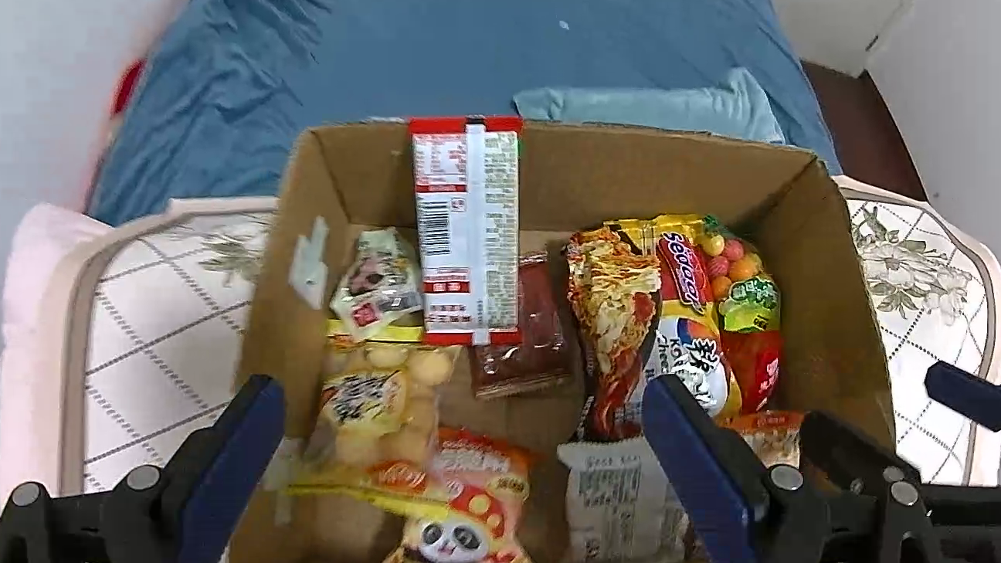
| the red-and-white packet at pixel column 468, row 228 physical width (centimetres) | 5.7 |
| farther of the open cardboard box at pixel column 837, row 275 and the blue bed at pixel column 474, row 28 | blue bed |
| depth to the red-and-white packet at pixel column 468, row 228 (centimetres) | 27.0 |
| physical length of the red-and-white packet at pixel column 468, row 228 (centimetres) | 13.7 |
